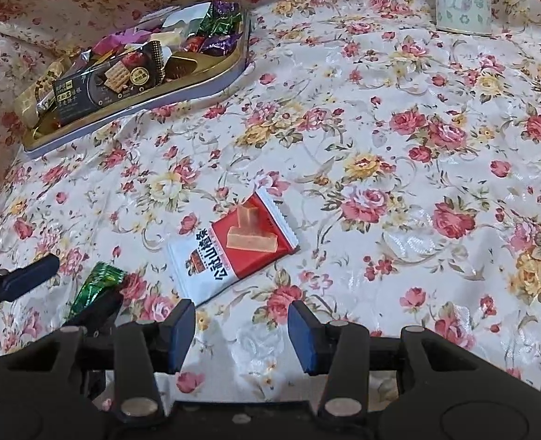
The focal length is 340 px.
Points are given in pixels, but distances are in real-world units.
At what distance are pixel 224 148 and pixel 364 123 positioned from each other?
0.364 feet

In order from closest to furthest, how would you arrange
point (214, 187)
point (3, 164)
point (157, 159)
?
point (214, 187) < point (157, 159) < point (3, 164)

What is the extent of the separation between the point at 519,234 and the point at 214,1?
35.9 cm

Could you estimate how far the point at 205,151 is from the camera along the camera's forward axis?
280mm

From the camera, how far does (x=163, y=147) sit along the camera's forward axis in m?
0.30

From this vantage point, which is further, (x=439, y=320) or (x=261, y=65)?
(x=261, y=65)

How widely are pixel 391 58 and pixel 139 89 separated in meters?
0.24

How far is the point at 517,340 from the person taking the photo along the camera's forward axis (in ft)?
0.46

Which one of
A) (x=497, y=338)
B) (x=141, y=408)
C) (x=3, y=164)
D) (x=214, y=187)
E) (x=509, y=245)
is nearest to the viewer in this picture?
(x=141, y=408)

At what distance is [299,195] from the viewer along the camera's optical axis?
0.23m

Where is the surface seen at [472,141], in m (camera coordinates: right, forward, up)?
(0.143, 0.212, 0.055)

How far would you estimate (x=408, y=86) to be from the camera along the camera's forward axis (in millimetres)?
259

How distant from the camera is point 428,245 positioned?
0.604ft

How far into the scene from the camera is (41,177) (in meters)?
0.34

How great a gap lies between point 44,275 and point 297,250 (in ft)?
0.58

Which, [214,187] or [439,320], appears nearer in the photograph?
[439,320]

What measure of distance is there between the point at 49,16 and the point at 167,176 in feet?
1.23

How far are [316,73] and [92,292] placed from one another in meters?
0.25

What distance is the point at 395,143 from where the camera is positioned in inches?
9.06

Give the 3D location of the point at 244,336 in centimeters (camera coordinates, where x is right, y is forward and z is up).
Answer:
(-1.4, 18.5, -6.4)

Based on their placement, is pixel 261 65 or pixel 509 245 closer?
pixel 509 245

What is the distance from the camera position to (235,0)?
40.2 cm

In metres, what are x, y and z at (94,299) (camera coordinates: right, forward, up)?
(-0.115, 0.204, -0.053)
